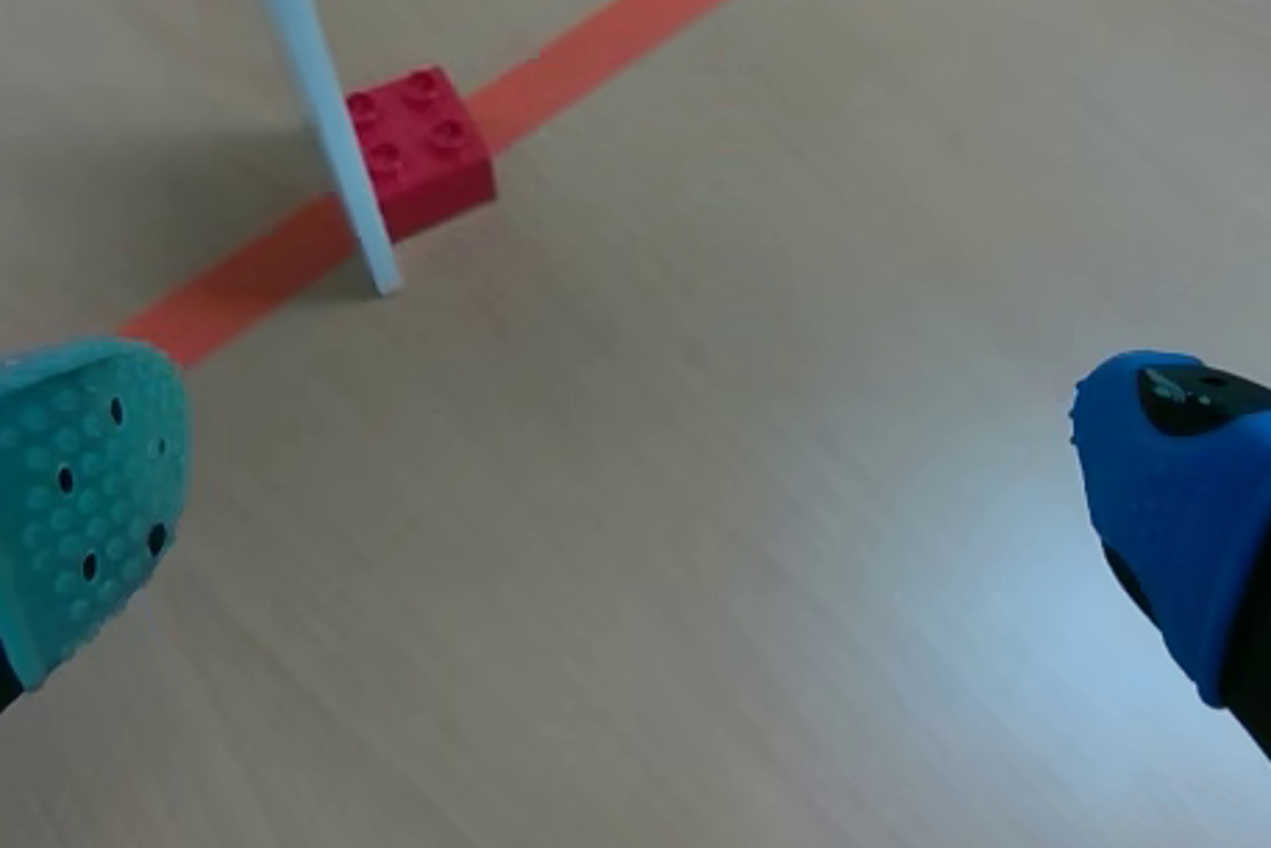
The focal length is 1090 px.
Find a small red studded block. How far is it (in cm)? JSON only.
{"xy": [424, 148], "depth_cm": 27.1}
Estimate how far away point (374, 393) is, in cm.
26.8
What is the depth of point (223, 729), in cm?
23.6
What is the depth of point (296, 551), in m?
0.252
